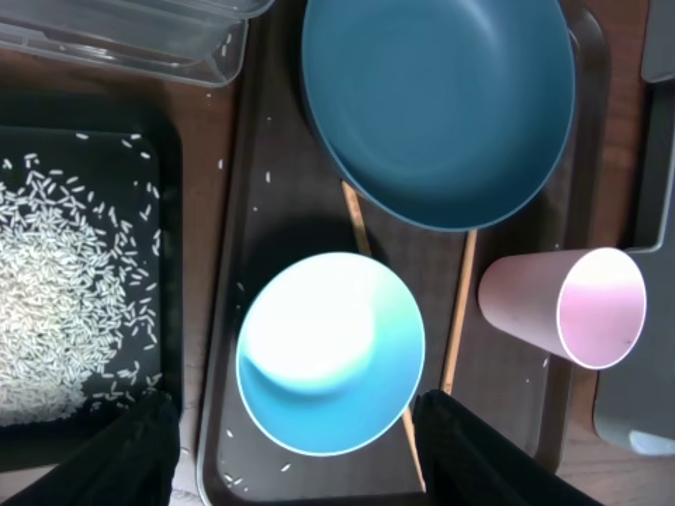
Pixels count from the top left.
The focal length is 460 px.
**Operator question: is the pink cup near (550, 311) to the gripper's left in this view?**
No

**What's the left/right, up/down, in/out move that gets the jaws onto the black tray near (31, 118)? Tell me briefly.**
Shift 14.4cm to the left, 2.9cm up and 18.7cm forward.

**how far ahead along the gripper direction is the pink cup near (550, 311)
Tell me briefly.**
Roughly 16.2cm.

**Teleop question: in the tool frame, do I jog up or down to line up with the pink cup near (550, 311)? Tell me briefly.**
It's down in the gripper's frame.

